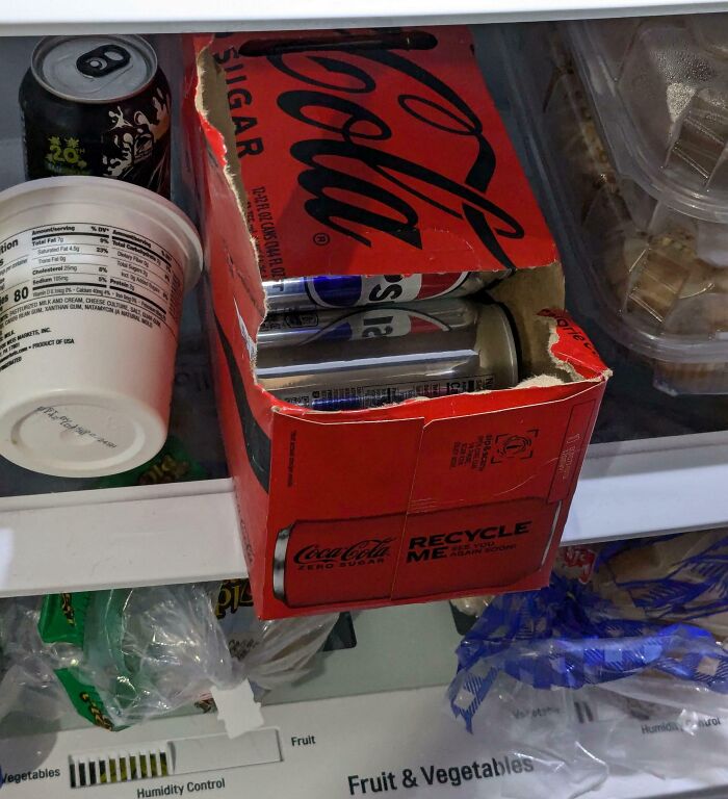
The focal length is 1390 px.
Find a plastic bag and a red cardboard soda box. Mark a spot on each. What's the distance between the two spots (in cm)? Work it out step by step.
Plastic bag: pixel (139, 650), depth ≈ 75.2 cm
Red cardboard soda box: pixel (382, 211), depth ≈ 53.7 cm
Gap in the image plane ≈ 24.5 cm
Depth gap = 75.2 - 53.7 = 21.5 cm
Straight-line distance = √(gap in the image plane² + depth gap²) = √(24.5² + 21.5²) = 32.6 cm
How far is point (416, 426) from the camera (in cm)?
49.2
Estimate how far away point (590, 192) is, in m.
0.662
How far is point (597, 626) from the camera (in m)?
0.799
